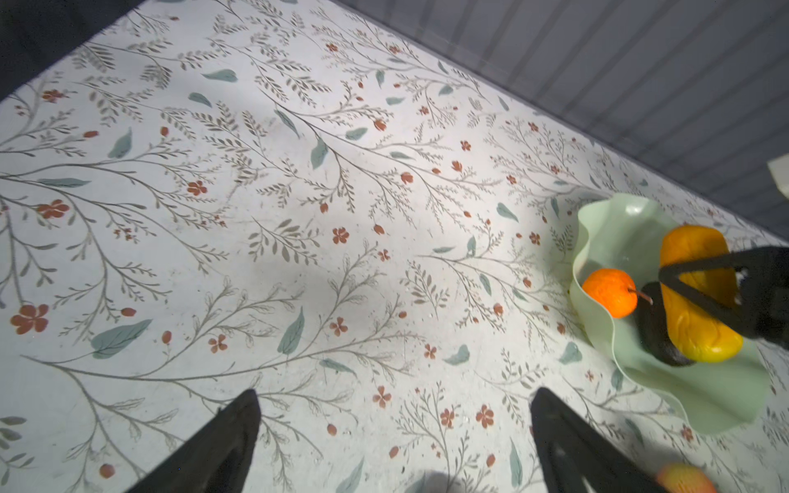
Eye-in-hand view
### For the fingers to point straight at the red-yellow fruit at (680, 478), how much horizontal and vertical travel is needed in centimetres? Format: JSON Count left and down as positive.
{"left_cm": -22.5, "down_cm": 16.1}

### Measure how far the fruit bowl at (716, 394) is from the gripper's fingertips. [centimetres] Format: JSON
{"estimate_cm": 36.6}

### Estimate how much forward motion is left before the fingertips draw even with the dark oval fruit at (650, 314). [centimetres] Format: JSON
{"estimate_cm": 17.9}

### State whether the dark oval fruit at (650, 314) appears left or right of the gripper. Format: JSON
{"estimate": "right"}

